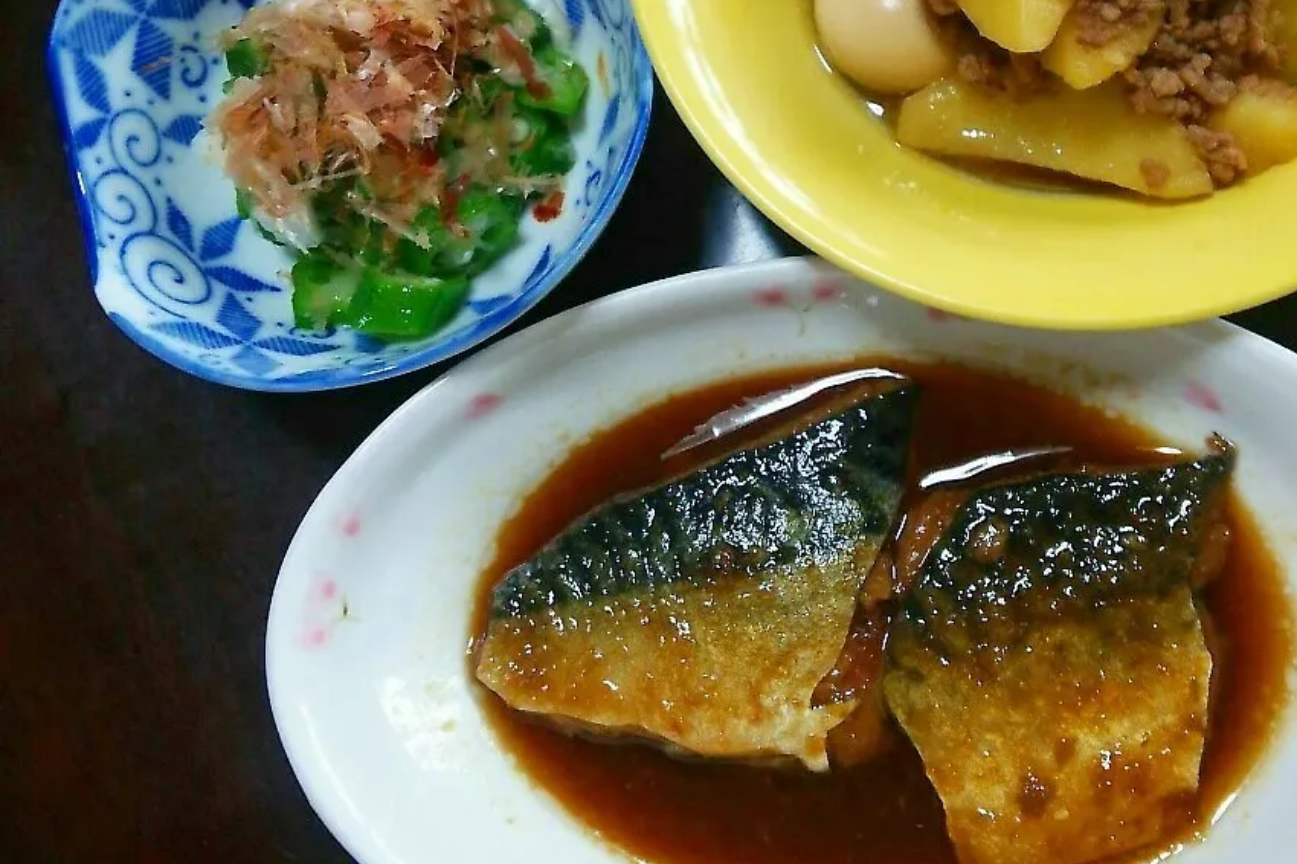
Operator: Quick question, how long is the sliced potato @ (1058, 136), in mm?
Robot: around 53 millimetres
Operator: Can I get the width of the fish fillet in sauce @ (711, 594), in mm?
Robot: around 65 millimetres
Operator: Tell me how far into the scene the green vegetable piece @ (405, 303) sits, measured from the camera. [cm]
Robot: around 32.6 centimetres
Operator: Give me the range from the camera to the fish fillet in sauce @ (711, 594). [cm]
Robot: around 34.1 centimetres
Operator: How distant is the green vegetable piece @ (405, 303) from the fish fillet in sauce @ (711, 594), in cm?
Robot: around 8.4 centimetres
